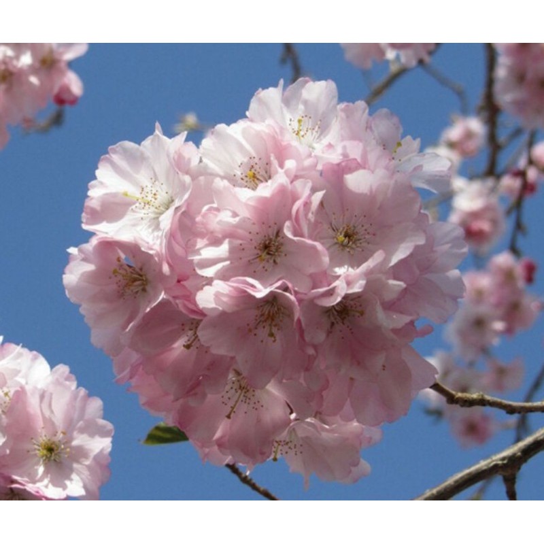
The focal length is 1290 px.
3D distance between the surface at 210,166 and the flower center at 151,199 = 2.5 cm
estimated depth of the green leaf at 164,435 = 49.2 cm
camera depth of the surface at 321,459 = 43.3 cm
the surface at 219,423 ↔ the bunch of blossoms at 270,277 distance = 5.9 cm
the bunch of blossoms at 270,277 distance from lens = 38.2 cm
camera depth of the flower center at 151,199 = 41.3 cm
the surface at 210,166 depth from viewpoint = 40.0 cm
